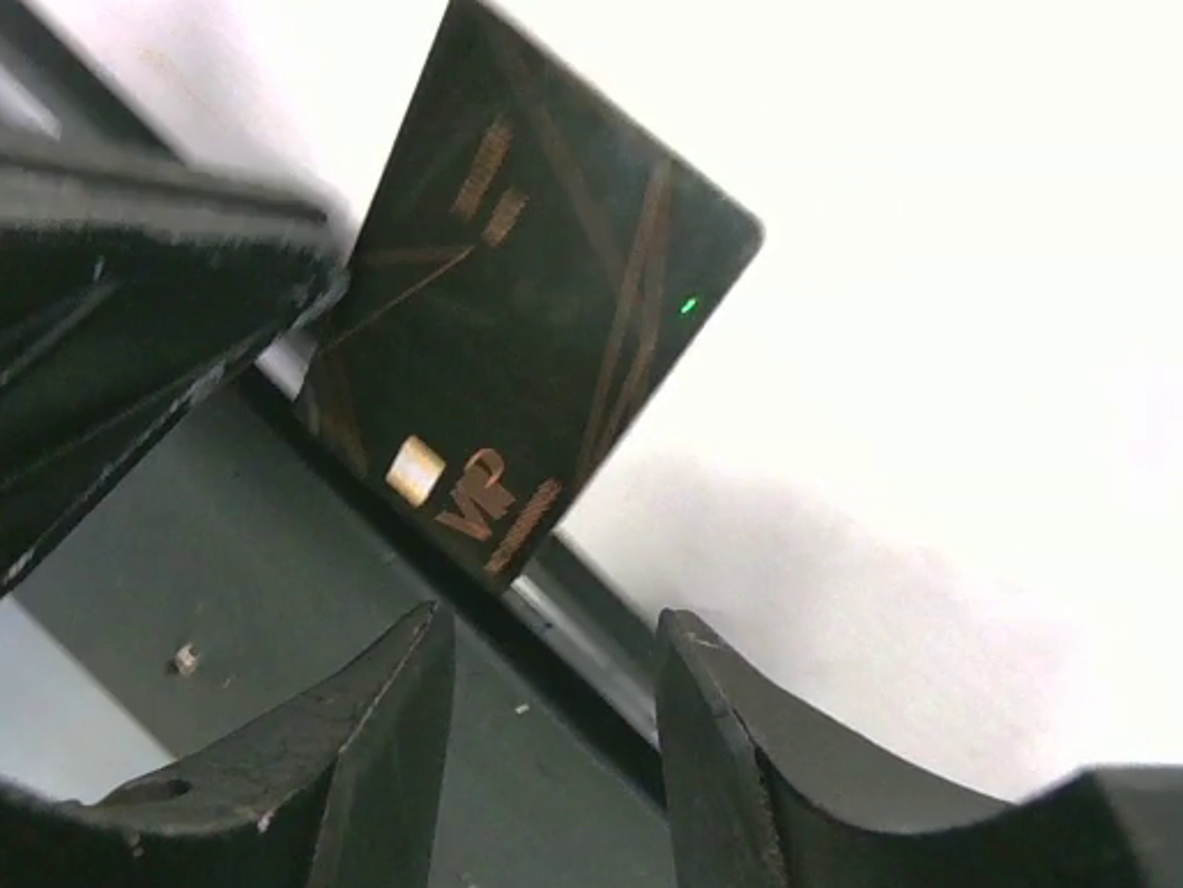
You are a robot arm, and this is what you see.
Tell me if the black credit card at pixel (542,261) is wider than 30 mm. (yes/no)
yes
How far away does the black credit card at pixel (542,261) sit from the point where this was shot (millimetres)?
133
